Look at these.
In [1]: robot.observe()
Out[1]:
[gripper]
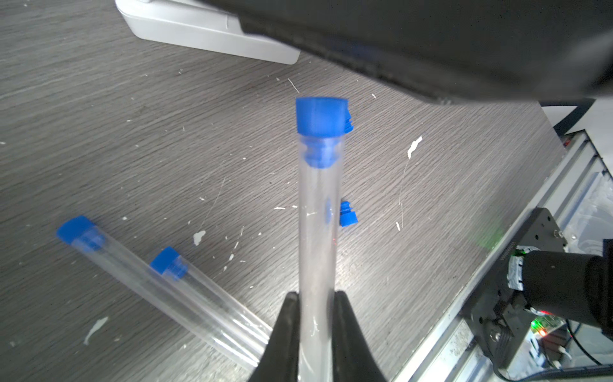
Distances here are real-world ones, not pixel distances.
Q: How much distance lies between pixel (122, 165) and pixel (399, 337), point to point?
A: roughly 10.8 inches
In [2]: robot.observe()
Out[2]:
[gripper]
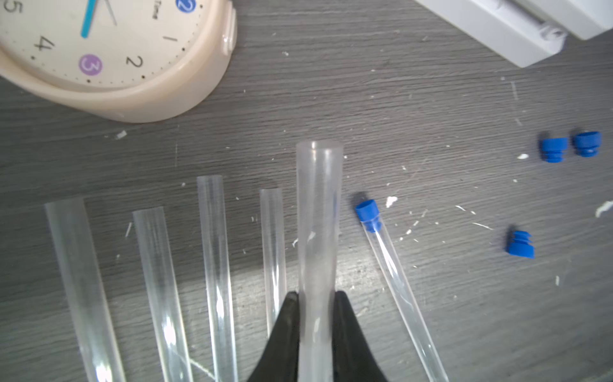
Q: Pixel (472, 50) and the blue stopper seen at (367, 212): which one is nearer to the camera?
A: the blue stopper seen at (367, 212)
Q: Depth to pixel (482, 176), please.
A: roughly 7.5 inches
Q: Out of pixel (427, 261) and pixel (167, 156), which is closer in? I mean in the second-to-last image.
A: pixel (167, 156)
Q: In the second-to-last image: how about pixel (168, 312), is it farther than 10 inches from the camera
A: no
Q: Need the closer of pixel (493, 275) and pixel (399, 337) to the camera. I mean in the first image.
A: pixel (399, 337)
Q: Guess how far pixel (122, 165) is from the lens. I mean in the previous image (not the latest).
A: roughly 6.2 inches
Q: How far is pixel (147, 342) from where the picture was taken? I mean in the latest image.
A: roughly 5.5 inches
